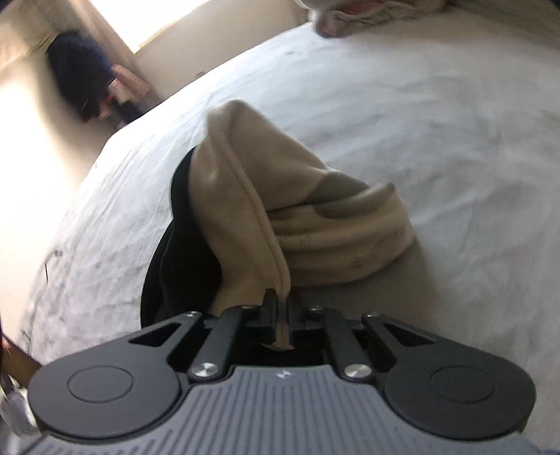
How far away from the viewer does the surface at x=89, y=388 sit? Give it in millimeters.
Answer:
39 millimeters from the camera.
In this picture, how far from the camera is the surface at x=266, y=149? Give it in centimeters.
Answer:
Looks like 14.8 centimeters.
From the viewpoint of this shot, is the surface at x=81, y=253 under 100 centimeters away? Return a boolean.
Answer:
true
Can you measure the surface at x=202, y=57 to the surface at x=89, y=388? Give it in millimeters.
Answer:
~2524 millimeters
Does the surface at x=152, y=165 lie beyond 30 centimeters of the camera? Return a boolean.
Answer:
true
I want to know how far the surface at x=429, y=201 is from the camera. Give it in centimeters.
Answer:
It's roughly 20.7 centimeters from the lens.
